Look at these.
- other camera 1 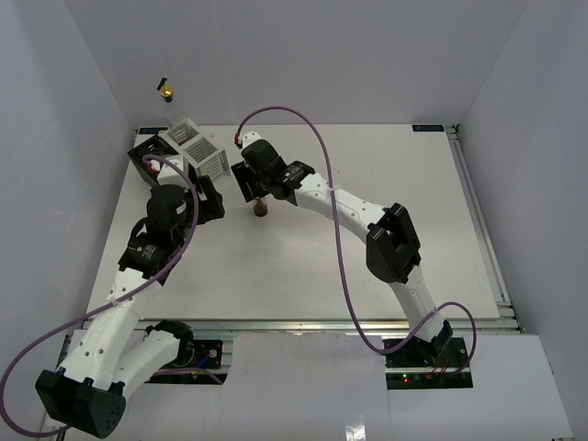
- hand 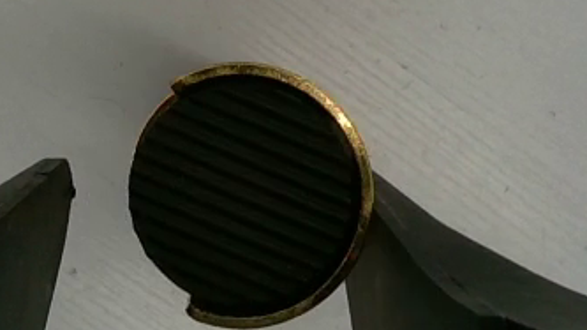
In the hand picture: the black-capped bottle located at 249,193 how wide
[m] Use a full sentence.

The real width of the black-capped bottle located at 249,193 is roughly 0.044 m.

